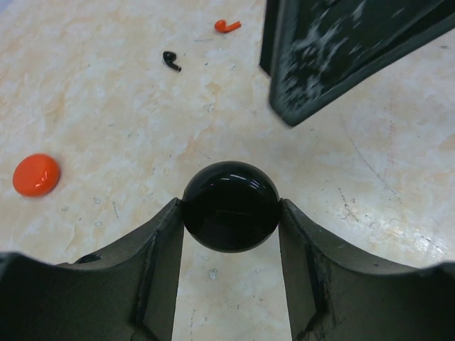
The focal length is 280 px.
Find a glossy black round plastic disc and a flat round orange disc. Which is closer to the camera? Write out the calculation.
Glossy black round plastic disc: at (229, 195), depth: about 12.6 cm
Flat round orange disc: at (36, 175), depth: about 29.4 cm
Compare the depths: 12.6 < 29.4
Closer: glossy black round plastic disc
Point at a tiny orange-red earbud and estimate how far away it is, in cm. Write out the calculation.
Position in the image: (226, 28)
Opposite edges: (214, 26), (240, 26)
Size in pixels = 240 - 214 = 26 px
Real size: about 3.2 cm
Distance = focal length * real size / size in pixels = 280 * 3.2 / 26 = 34.5 cm
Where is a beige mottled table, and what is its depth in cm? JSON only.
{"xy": [106, 99], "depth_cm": 33.9}
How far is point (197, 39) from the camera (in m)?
0.347
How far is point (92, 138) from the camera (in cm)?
32.1
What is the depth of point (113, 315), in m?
0.061
